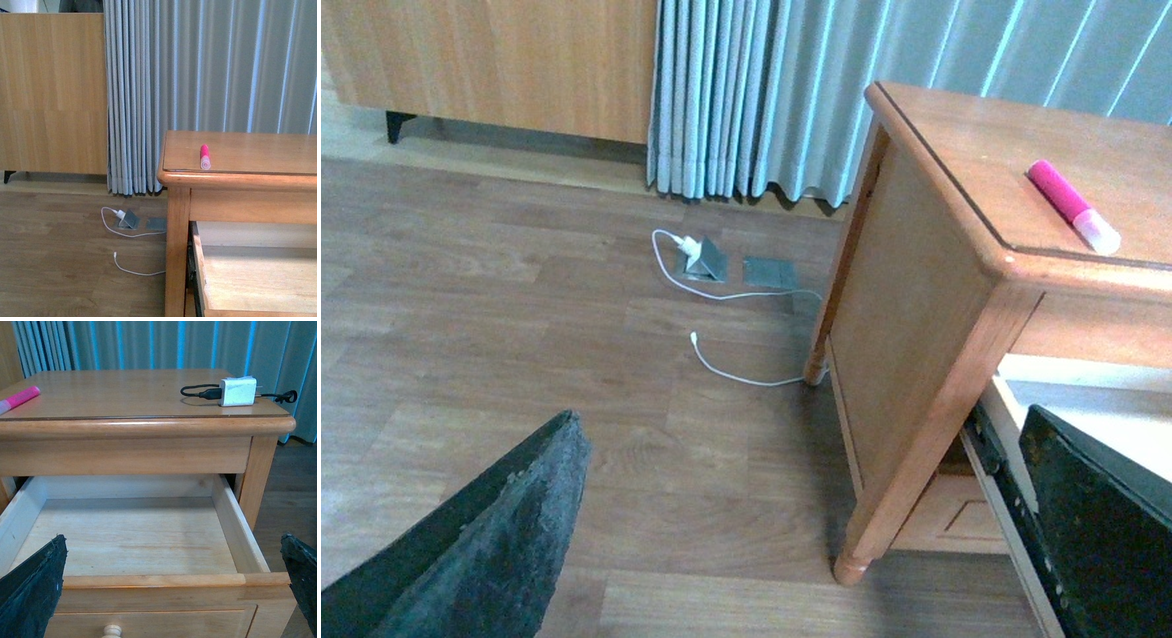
**Report the point-to-point distance between pixel (109, 471) and pixel (206, 601). [centimeters]**
22.8 centimetres

**Report the point-to-point distance between pixel (298, 575) and pixel (191, 397). [centimeters]**
39.7 centimetres

**Report the point-to-point distance between pixel (152, 530) and pixel (199, 599). [centimeters]**
20.8 centimetres

**does pixel (199, 599) sit closer to the lens than pixel (191, 397) does
Answer yes or no.**
Yes

